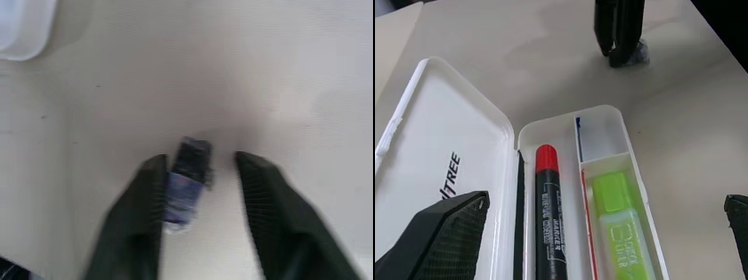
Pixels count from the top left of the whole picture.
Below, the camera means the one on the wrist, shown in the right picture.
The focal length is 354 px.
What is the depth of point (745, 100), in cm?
28.4
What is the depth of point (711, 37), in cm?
35.8
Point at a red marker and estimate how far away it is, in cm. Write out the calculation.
Location: (549, 223)
Opposite edges: (535, 224), (562, 224)
Apparent size = 562 - 535 = 27 px
Actual size ≈ 1.7 cm
Distance from the camera = focal length · actual size / apparent size = 354 · 1.7 / 27 = 22.3 cm
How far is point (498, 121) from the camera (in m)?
0.281
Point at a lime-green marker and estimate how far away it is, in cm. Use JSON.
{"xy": [631, 264], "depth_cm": 20.1}
